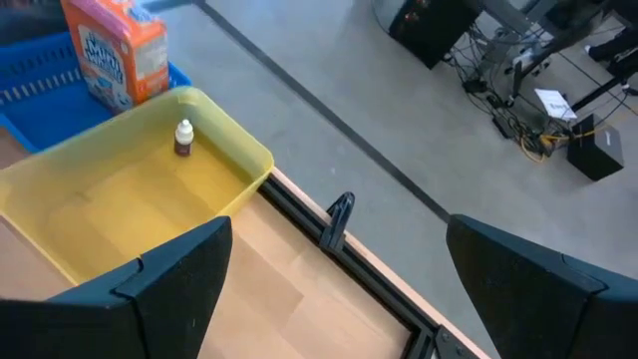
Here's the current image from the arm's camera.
Which way should the end effector shift to line up with the yellow bin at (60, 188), left or right?

left

Which direction, left or right, aligns the end effector with the small bottle?

left

How far must you still advance to be level with the small bottle (centimeters)? Say it as you would aloud.

twenty-two centimetres

